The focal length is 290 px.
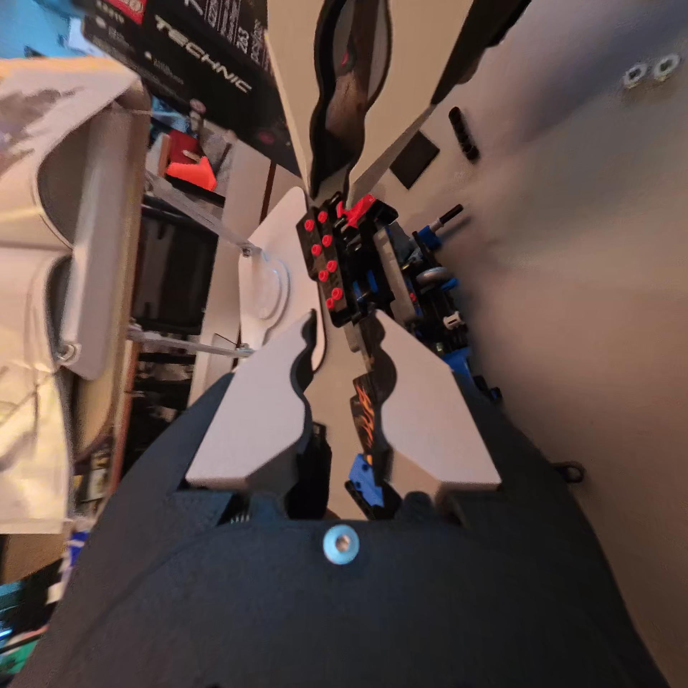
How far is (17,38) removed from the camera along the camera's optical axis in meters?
4.315

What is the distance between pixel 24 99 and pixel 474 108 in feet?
1.090

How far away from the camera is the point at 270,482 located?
6.6 cm

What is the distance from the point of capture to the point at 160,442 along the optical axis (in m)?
0.071

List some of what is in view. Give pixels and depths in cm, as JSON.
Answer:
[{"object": "pale table", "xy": [558, 297], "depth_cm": 14.8}, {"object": "black beam", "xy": [463, 134], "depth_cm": 18.6}]

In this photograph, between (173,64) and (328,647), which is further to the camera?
(173,64)

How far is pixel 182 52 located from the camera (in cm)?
18.6

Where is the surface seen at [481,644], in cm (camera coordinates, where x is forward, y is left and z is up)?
(3.9, -1.9, -4.1)

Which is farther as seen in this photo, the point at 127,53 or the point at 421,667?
the point at 127,53

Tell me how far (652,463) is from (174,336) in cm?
350.4

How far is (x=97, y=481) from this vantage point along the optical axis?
4.847ft

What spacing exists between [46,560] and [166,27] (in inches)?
88.69

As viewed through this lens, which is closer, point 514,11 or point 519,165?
point 514,11

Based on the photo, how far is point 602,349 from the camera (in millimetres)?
134

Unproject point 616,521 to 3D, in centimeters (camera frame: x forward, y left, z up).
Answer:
(12.5, -11.9, -7.7)

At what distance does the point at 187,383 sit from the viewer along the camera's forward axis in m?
1.910

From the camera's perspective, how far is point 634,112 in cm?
13.4
